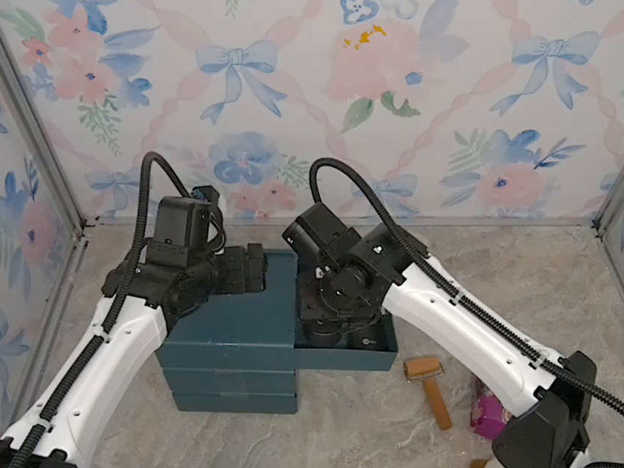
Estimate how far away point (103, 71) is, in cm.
99.7
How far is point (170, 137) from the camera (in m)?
1.108
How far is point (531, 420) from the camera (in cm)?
50.8
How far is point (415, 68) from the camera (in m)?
0.993
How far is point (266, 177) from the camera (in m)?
1.186
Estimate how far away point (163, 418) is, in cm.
94.6
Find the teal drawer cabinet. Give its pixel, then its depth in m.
(234, 352), 0.774 m
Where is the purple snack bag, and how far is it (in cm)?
(489, 418), 88.2 cm
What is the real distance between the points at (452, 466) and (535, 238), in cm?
57.7
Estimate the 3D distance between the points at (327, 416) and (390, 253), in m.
0.454
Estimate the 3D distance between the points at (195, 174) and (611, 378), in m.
0.903
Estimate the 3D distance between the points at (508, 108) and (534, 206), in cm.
28.2
